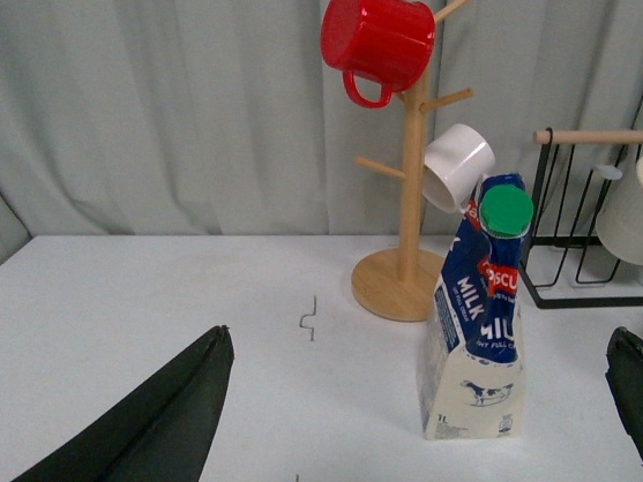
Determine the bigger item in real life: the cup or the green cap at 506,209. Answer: The cup.
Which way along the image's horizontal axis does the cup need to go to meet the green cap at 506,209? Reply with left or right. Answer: Right.
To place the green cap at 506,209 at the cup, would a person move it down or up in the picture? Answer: Up.
